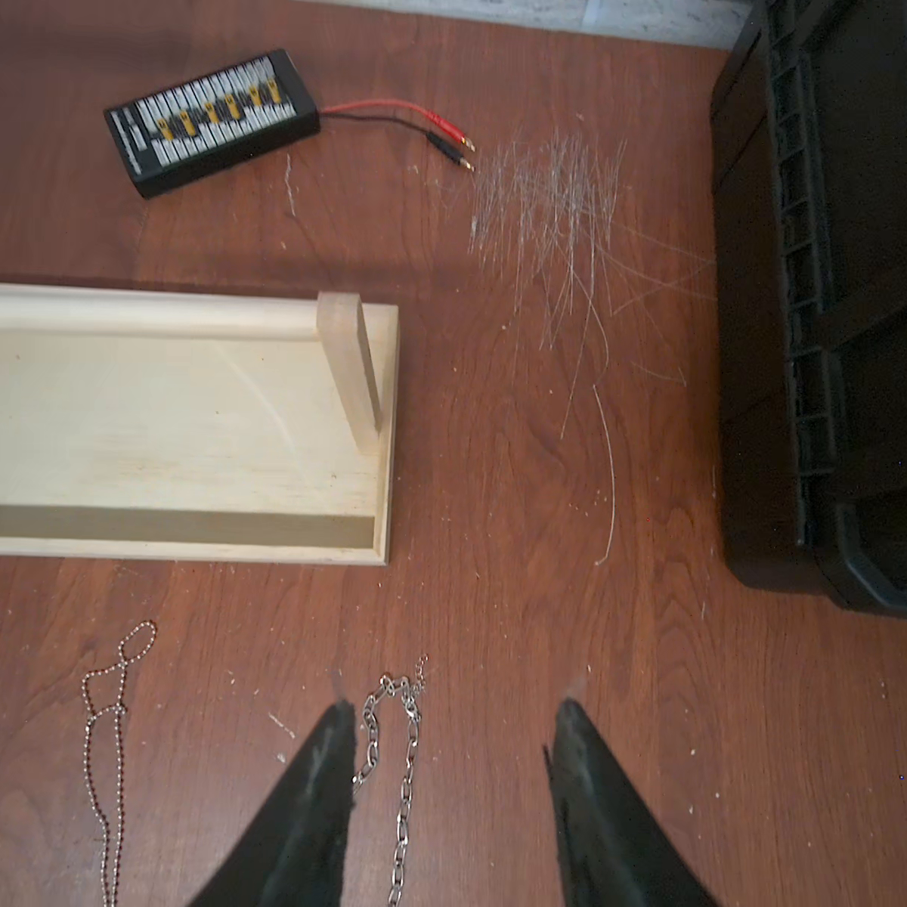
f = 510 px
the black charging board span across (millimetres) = 70
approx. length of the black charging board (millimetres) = 141
